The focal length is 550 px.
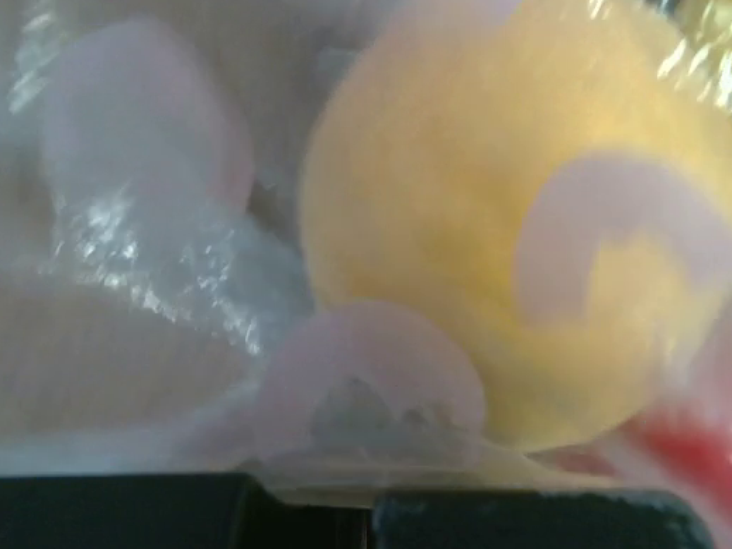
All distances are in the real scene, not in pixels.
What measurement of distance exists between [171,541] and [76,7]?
0.398 feet

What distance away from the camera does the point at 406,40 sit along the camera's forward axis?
0.104 m

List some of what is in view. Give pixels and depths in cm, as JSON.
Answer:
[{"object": "orange ball", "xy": [511, 218], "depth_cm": 10.1}]

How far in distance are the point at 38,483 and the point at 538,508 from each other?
3.0cm

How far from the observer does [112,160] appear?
12.6 centimetres

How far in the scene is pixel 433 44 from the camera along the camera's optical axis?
0.104 metres

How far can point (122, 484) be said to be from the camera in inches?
1.34

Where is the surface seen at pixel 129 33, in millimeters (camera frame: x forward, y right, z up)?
(121, -50, 52)

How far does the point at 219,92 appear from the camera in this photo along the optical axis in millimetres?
122

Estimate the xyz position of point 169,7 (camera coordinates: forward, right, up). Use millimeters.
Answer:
(119, -41, 56)

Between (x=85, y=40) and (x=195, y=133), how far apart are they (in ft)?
0.097

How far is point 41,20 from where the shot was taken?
11.8 cm

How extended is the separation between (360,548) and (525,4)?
0.099 meters

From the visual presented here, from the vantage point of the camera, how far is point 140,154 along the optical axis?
0.125 meters

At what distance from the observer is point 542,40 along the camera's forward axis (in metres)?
0.102
